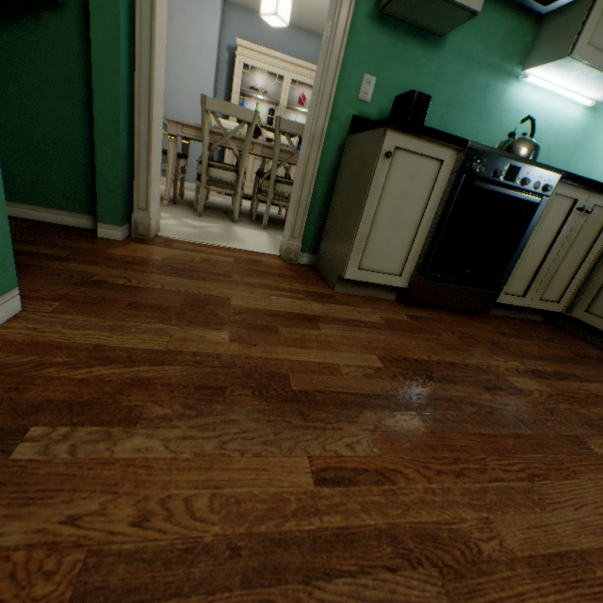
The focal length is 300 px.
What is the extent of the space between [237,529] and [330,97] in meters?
2.01

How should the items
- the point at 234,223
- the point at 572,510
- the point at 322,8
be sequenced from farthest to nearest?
the point at 322,8 > the point at 234,223 > the point at 572,510

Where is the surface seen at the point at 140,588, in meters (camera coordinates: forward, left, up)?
(0.42, 0.23, -0.40)

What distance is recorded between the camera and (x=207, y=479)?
59 centimetres

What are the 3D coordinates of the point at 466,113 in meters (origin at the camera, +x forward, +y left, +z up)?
(1.93, -1.06, 1.20)

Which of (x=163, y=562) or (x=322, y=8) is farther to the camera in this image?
(x=322, y=8)

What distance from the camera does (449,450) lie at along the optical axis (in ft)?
2.62

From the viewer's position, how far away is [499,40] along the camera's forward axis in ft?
5.88

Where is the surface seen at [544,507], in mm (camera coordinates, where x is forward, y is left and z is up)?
(701, -564, -479)

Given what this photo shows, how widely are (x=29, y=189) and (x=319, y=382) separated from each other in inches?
76.4

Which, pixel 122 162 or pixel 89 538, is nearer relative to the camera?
pixel 89 538

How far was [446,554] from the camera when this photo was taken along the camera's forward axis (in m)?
0.56

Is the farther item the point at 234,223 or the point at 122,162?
the point at 234,223

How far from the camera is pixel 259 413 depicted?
772 mm

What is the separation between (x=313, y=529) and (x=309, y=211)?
5.83 feet

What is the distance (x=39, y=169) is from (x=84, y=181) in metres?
0.22

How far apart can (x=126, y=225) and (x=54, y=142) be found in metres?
0.52

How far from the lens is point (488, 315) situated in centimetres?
202

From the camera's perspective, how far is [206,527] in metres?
0.51

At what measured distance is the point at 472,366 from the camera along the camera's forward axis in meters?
1.28

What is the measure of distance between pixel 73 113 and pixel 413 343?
2.07 m

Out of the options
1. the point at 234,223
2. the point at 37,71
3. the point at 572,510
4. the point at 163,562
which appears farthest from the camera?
the point at 234,223

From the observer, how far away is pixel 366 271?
5.41 ft
